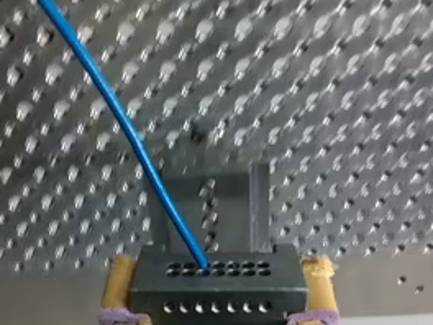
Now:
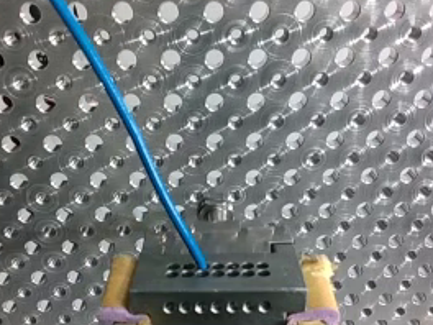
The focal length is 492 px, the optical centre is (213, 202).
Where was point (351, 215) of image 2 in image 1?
[332, 139]
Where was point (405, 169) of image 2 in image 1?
[382, 94]
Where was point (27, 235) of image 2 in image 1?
[33, 164]
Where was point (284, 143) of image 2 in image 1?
[270, 71]
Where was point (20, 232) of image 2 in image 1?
[27, 161]
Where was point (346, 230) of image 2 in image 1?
[328, 152]
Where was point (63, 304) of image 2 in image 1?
[71, 227]
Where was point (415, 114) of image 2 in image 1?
[391, 40]
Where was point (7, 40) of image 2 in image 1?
out of view
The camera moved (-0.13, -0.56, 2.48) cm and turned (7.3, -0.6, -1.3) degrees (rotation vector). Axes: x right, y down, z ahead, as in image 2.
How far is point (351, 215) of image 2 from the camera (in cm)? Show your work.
Same point in image 1: (332, 139)
Lens distortion: small
Corrected for the turn = (332, 139) rotated by (-7.3, 0.6, 1.3) degrees = (337, 205)
Shift in x = 337 - 351 = -14 px
Pixels from centre = 337 - 213 = 124 px
Depth = (focal length * move right - pixels from centre * move ahead) / shift = (492 * (-0.13) - 124 * 2.48) / (-14) = (-63.96 - 307.52) / (-14) = -371.48 / (-14) = 26.5 cm
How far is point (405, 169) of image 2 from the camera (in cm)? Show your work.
Same point in image 1: (382, 94)
Lens distortion: small
Corrected for the turn = (382, 94) rotated by (-7.3, 0.6, 1.3) degrees = (386, 162)
Shift in x = 386 - 405 = -19 px
Pixels from centre = 386 - 213 = 173 px
Depth = (focal length * move right - pixels from centre * move ahead) / shift = (492 * (-0.13) - 173 * 2.48) / (-19) = (-63.96 - 429.04) / (-19) = -493 / (-19) = 25.9 cm
